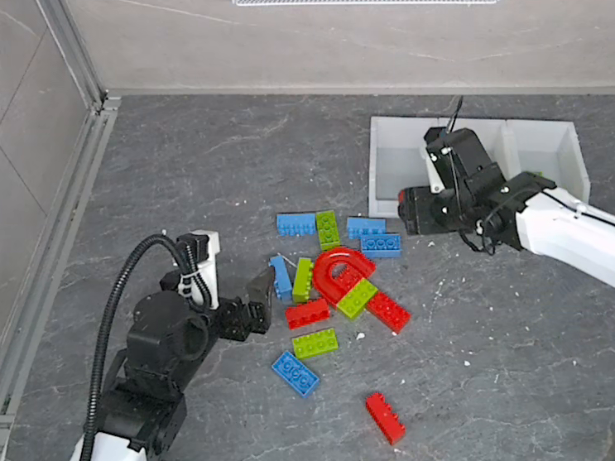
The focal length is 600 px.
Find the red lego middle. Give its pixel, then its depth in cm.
(394, 315), 91.5 cm
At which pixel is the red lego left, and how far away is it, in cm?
(312, 310), 91.9 cm
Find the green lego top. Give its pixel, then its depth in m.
(327, 222), 1.017 m
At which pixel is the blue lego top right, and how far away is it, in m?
(377, 246), 0.987 m
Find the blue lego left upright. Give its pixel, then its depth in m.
(284, 285), 0.932 m
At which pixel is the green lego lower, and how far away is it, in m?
(329, 338), 0.899 m
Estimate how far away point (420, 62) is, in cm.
121.3
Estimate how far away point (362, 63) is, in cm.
120.9
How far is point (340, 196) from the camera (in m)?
1.075
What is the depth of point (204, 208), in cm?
105.8
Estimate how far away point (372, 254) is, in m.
0.988
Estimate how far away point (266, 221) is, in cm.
104.1
